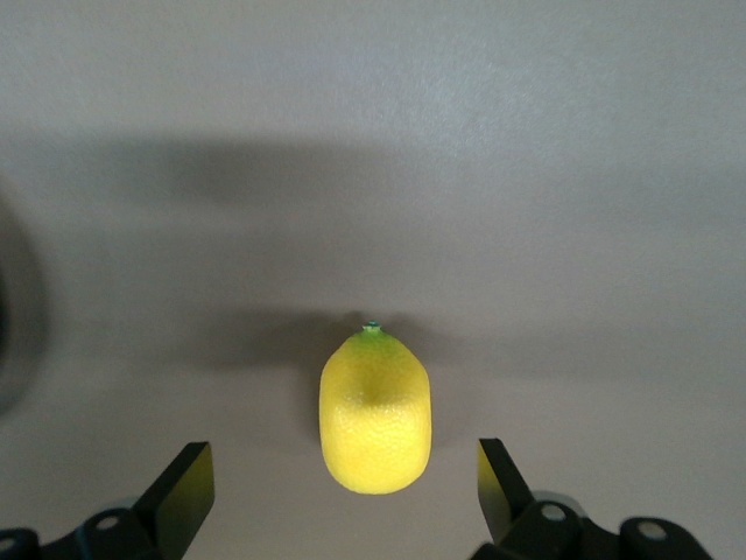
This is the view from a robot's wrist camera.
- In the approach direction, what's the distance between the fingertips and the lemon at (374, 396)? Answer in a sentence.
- Depth-wise, along the approach, the lemon at (374, 396) lies in front of the fingers by 54 mm.
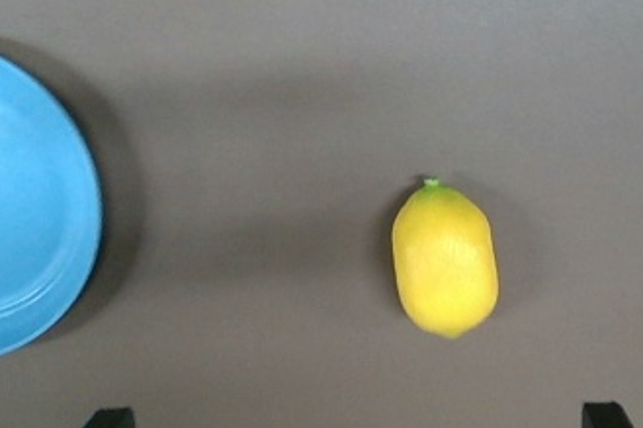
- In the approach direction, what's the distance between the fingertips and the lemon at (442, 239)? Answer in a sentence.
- Depth-wise, along the approach, the lemon at (442, 239) lies in front of the fingers by 254 mm.
